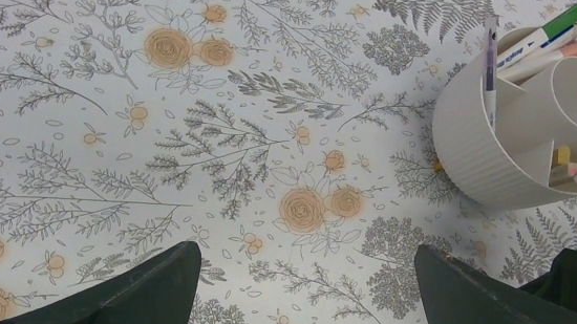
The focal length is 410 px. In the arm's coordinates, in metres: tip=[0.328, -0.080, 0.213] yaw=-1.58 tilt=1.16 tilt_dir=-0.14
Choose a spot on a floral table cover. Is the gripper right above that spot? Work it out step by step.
Floral table cover: pixel (231, 100)
Going straight down, the gripper lands at: (237, 286)
Gap right in the picture ≈ -0.015 m
Gap up in the picture ≈ 0.160 m
Picture right, in the arm's axes = (cos(yaw), sin(yaw)) = (cos(-1.58), sin(-1.58)) = (-0.009, -1.000)
Picture up, in the arm's axes = (-sin(yaw), cos(yaw)) = (1.000, -0.009)
Move = gap right * picture right + gap up * picture up = -0.015 * (-0.009, -1.000) + 0.160 * (1.000, -0.009) = (0.160, 0.014) m
Goal = tip + move = (0.328, -0.080) + (0.160, 0.014) = (0.488, -0.066) m
Distance to move = sqrt(0.160^2 + 0.014^2) = 0.161 m
Lined up (within 0.02 m)? 0.161 >= 0.02, so no
